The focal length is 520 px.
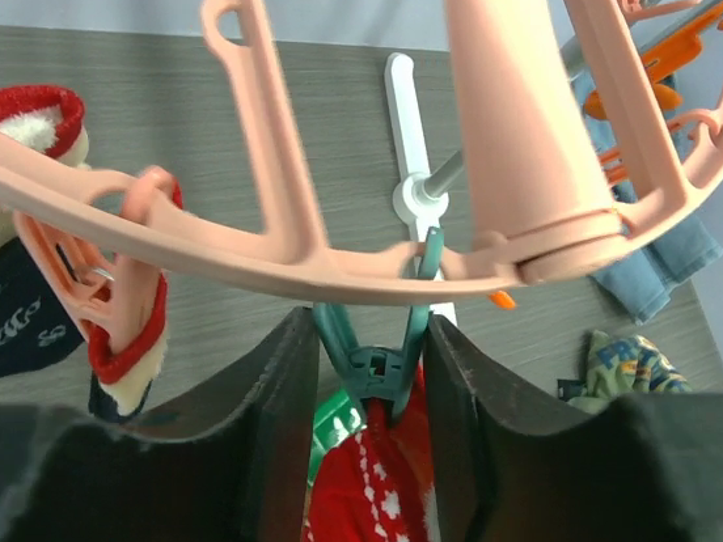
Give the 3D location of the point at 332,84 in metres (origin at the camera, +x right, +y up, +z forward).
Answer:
(-0.034, 0.216, 0.590)

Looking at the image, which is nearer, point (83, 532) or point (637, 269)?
point (83, 532)

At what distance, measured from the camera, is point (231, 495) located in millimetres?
61

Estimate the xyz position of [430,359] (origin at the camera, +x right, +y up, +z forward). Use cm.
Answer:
(1.7, -2.2, 12.8)

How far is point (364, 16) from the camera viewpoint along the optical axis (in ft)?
1.889

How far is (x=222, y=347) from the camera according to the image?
0.463m

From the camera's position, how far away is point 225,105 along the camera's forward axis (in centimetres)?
53.2

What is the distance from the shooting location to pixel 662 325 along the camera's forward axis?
2.247 ft

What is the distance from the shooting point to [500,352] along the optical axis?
572 mm

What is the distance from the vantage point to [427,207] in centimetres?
55.5

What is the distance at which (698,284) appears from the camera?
73.9 cm

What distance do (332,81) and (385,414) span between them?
19.89 inches

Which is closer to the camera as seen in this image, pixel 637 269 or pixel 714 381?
pixel 637 269

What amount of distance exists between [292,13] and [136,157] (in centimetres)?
22.7

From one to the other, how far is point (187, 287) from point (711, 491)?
0.470m

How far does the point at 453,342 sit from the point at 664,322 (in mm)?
701

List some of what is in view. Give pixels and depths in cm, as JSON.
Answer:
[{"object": "teal peg", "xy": [375, 361], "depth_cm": 15.3}]

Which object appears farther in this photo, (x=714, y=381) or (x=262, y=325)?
(x=714, y=381)
